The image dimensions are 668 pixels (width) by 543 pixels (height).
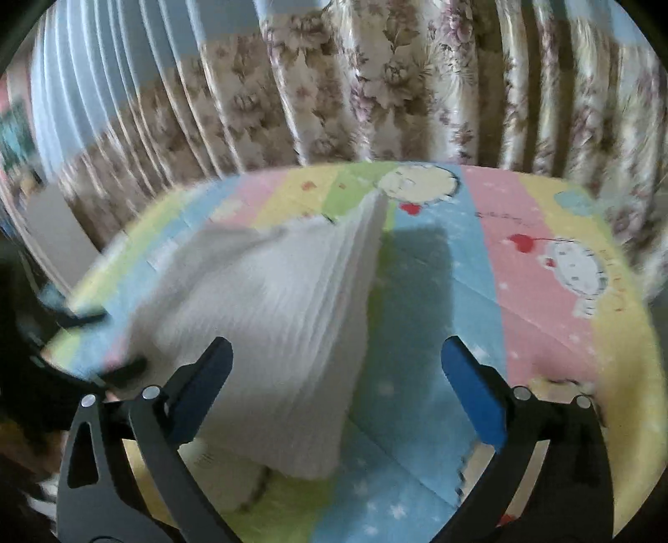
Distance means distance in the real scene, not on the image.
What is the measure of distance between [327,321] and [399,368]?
7.8cm

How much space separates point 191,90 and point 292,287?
0.85 m

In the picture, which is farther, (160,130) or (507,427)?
(160,130)

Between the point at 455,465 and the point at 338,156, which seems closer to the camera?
the point at 455,465

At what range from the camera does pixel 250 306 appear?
6.60 inches

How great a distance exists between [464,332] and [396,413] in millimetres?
90

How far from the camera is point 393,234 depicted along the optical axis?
305 millimetres

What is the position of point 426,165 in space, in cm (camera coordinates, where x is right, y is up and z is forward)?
(17.0, 18.6, 42.9)

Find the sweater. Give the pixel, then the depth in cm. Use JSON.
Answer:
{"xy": [267, 334], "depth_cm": 15.6}

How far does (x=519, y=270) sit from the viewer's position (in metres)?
0.23

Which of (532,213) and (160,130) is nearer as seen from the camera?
(532,213)

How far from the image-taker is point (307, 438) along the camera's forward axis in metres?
0.12

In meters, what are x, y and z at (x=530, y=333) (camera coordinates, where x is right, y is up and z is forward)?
(0.174, -0.060, 0.174)

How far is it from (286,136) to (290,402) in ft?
2.65

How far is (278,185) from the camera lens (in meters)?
0.47

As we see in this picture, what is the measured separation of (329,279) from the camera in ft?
0.56

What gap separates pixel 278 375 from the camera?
14.4cm

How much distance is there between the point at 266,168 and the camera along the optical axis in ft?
2.57
